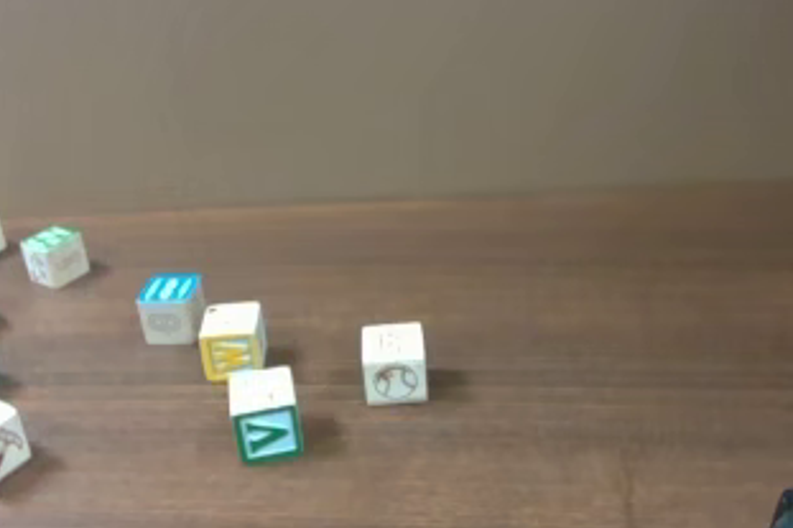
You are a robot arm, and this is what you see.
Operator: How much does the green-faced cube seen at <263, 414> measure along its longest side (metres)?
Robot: Approx. 0.041 metres.
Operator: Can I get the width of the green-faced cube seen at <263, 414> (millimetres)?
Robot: Approx. 28 millimetres.
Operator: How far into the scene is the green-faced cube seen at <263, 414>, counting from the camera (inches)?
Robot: Approx. 14.5 inches.
